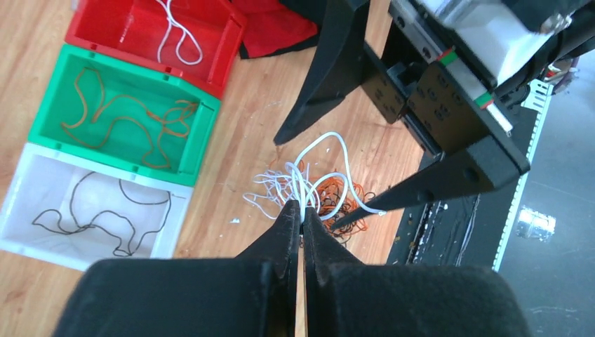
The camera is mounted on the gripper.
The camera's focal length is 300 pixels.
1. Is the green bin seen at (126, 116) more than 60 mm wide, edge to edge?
yes
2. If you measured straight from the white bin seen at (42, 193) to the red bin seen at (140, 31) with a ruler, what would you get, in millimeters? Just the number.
250
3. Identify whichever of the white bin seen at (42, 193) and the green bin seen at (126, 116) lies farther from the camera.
green bin
